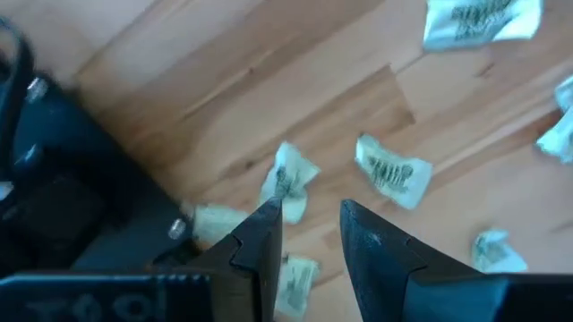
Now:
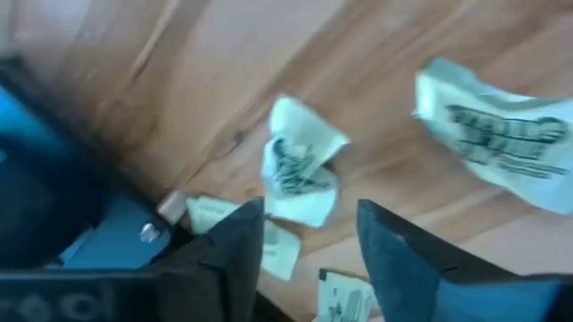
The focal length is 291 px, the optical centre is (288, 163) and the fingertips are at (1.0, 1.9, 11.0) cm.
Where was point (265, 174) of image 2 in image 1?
[267, 190]
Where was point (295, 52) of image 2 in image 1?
[297, 120]
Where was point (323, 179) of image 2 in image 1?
[302, 193]
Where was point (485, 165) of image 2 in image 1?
[382, 186]
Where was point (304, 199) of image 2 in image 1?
[289, 206]
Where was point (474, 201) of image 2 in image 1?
[376, 205]
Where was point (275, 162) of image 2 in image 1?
[275, 182]
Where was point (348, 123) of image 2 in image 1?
[319, 161]
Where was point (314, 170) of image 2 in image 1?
[299, 188]
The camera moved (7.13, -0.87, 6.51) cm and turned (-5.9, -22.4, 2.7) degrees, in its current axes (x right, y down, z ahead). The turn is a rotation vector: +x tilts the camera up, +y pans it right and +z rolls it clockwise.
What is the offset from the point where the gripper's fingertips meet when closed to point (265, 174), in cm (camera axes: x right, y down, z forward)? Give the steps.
In image 1: (267, 190)
Lens distortion: small
Corrected for the turn = (267, 190) rotated by (5.9, 22.4, -2.7) degrees = (385, 158)
Shift in x = 385 - 265 = 120 px
Pixels from centre = 385 - 288 = 97 px
Depth = (focal length × move right - pixels from centre × move ahead) / shift = (291 × 7.13 - 97 × 6.51) / 120 = (2074.83 - 631.47) / 120 = 1443.36 / 120 = 12.0 cm
Right of the camera = (x - centre x) × depth / focal length = (265 - 288) × 12.0 / 291 = -0.9 cm
Down from the camera = (y - centre y) × depth / focal length = (174 - 163) × 12.0 / 291 = 0.5 cm
Offset = (right, down, depth) - fingertips = (-0.9, 0.5, 12.0) - (1.0, 1.9, 11.0) = (-1.9, -1.4, 1.0) cm
Between the fingers? maybe
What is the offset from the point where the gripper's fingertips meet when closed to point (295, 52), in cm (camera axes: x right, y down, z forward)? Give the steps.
In image 1: (297, 120)
Lens distortion: small
Corrected for the turn = (297, 120) rotated by (5.9, 22.4, -2.7) degrees = (417, 79)
Shift in x = 417 - 295 = 122 px
Pixels from centre = 417 - 288 = 129 px
Depth = (focal length × move right - pixels from centre × move ahead) / shift = (291 × 7.13 - 129 × 6.51) / 122 = (2074.83 - 839.79) / 122 = 1235.04 / 122 = 10.1 cm
Right of the camera = (x - centre x) × depth / focal length = (295 - 288) × 10.1 / 291 = 0.2 cm
Down from the camera = (y - centre y) × depth / focal length = (52 - 163) × 10.1 / 291 = -3.9 cm
Offset = (right, down, depth) - fingertips = (0.2, -3.9, 10.1) - (1.0, 1.9, 11.0) = (-0.8, -5.8, -0.9) cm
Between the fingers? no
